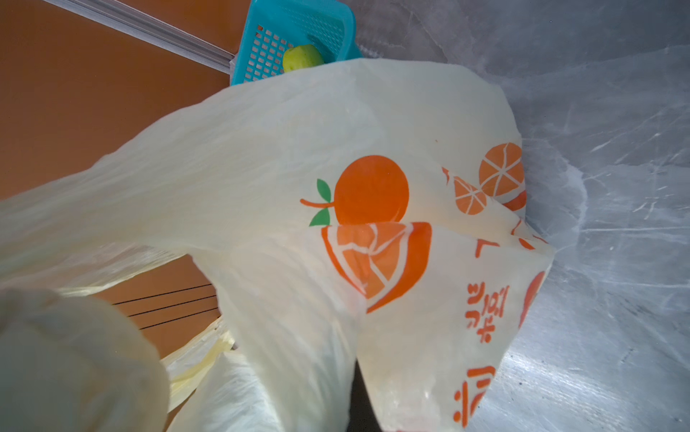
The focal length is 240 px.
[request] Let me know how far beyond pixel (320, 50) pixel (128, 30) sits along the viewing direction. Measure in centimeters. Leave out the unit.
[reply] 15.4
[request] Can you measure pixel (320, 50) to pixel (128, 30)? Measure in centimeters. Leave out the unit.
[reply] 50.9
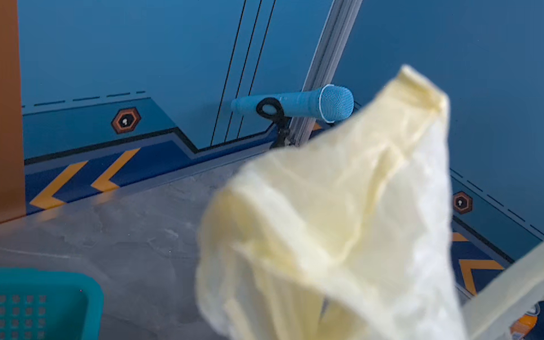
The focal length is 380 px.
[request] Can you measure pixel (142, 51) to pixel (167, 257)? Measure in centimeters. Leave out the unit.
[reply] 28.4
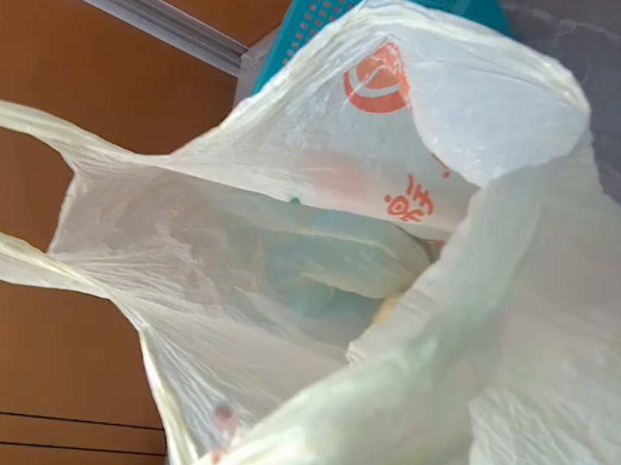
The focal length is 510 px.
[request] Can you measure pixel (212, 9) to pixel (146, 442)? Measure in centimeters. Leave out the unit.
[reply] 67.1
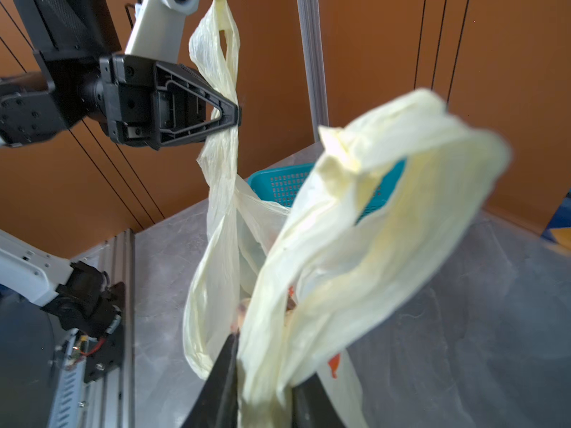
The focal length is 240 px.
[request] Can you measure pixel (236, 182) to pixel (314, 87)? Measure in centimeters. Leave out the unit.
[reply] 70.5
